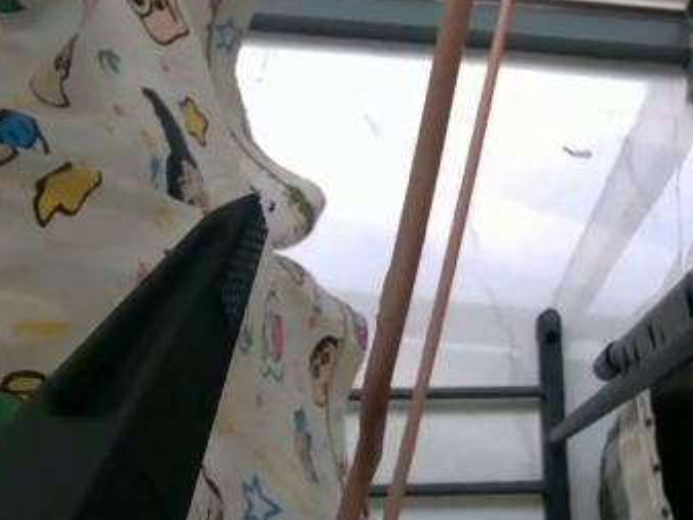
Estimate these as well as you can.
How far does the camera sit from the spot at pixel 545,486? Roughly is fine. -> That's 97 cm.
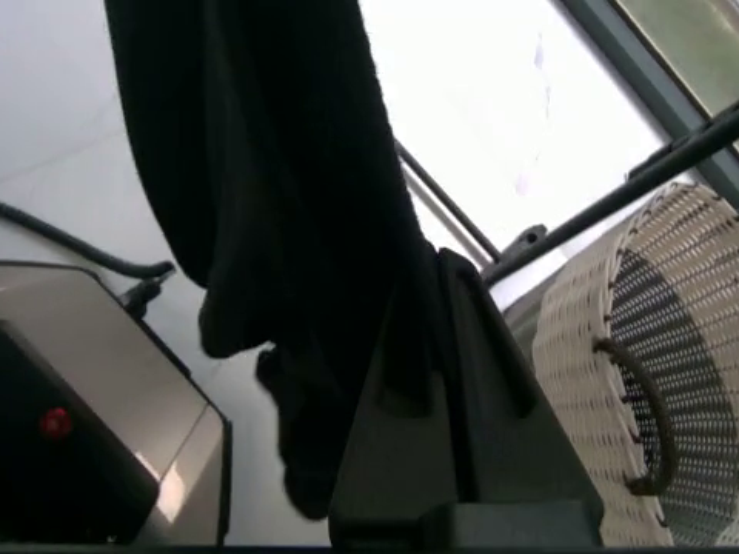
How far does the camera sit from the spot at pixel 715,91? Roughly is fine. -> That's 113 cm.
